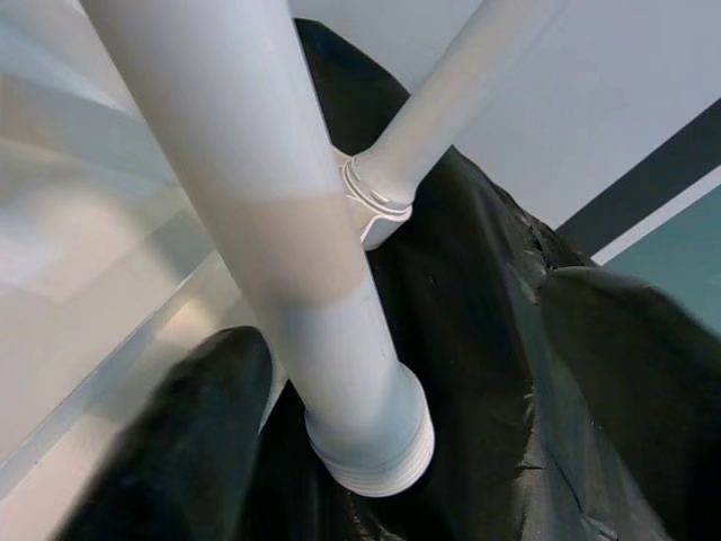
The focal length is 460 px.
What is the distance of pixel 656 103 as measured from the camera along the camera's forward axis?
0.418 meters

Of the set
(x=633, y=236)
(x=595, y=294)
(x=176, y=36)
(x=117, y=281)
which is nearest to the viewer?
(x=176, y=36)

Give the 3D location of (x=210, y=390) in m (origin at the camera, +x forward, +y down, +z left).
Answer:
(0.072, 0.020, 0.024)

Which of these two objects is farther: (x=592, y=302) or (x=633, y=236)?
(x=633, y=236)

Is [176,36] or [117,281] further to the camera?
[117,281]

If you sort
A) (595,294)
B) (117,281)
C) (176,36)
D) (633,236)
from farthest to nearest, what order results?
(633,236), (117,281), (595,294), (176,36)

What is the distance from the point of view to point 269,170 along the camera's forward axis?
73 mm

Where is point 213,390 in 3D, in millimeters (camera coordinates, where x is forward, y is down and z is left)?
(73, 20, 23)

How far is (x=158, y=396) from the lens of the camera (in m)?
0.076

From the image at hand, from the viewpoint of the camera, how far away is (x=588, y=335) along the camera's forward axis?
86 mm

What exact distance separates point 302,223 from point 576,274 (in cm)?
5.3

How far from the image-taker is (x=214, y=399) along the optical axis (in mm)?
71

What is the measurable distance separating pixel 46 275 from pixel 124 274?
29 millimetres

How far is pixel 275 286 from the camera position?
0.085m

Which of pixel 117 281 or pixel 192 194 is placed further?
pixel 117 281

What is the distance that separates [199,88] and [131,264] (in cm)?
16.4

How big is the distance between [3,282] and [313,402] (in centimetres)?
14.1

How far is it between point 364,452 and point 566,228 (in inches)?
18.37

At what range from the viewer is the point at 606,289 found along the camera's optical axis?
0.081 meters

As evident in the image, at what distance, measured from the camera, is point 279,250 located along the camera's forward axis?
0.081 metres

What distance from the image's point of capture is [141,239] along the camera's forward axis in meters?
0.215

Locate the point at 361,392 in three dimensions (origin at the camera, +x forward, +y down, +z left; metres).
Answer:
(0.095, 0.027, 0.000)
